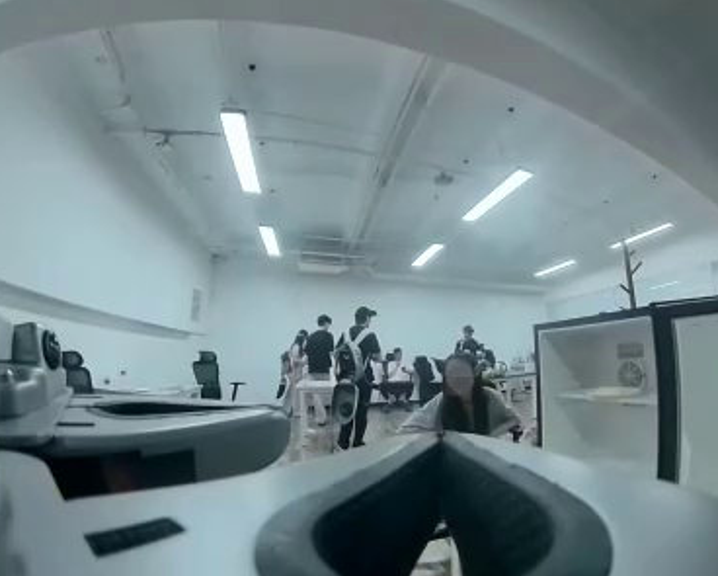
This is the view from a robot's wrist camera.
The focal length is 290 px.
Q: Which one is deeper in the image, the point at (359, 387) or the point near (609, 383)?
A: The point at (359, 387)
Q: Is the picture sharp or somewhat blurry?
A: Somewhat blurry
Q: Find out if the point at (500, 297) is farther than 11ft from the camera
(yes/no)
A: Yes
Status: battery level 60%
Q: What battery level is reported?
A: The reported battery level is 60%.
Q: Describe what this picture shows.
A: A wide-angle view of a white-walled workspace with several people standing and sitting, office chairs, tables, an open-fronted cabinet on the right, and grey and white equipment in the foreground.
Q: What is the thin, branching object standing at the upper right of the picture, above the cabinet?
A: It looks like a coat rack with short branches.
